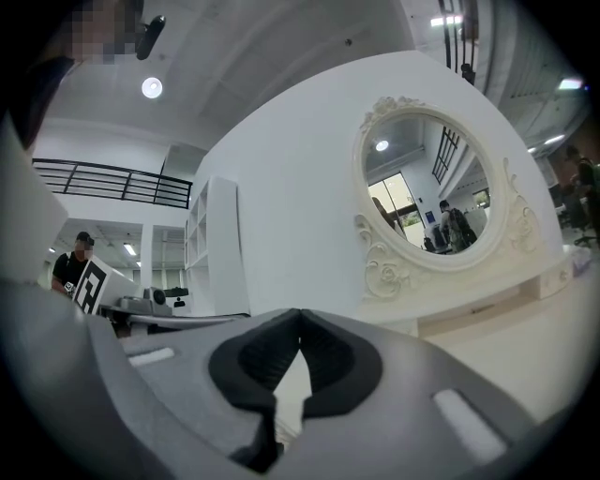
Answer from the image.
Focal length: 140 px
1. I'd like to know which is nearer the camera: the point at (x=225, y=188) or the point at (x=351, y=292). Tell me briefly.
Pretty sure it's the point at (x=351, y=292).
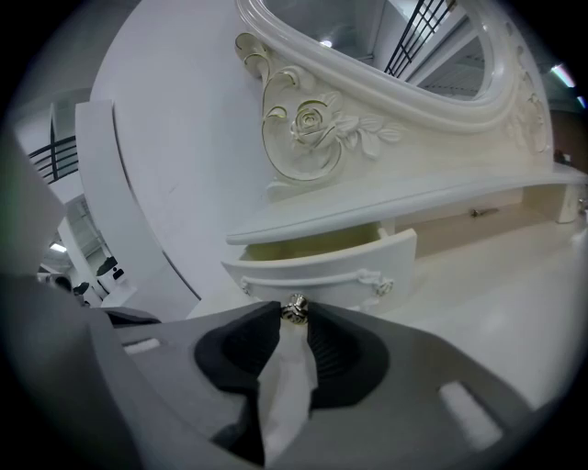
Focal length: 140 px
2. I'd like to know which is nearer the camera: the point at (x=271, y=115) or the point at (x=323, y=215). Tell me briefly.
Pretty sure it's the point at (x=323, y=215).
